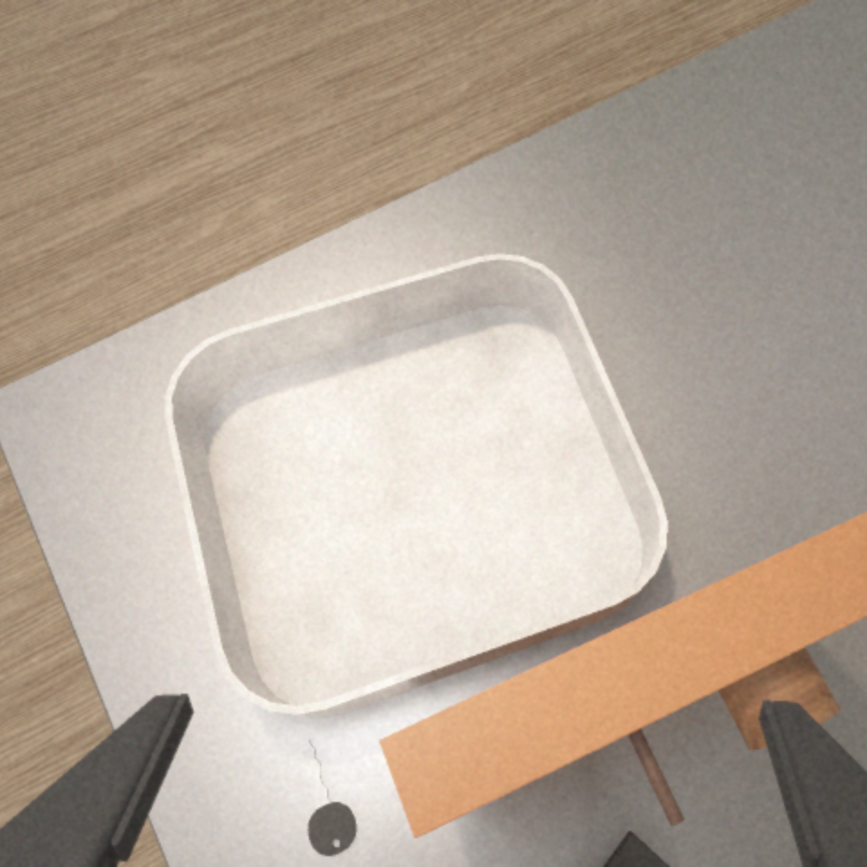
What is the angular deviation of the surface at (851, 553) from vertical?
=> 90 degrees
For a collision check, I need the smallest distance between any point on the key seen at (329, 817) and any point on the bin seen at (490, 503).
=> 11 mm
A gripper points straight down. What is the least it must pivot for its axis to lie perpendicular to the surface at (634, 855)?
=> 0 degrees
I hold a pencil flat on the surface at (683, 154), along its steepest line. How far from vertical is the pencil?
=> 90 degrees
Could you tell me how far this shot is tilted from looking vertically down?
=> 22 degrees
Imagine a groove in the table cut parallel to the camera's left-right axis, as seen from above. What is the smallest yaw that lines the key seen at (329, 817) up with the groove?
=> 79 degrees
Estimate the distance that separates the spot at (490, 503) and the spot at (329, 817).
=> 189 mm
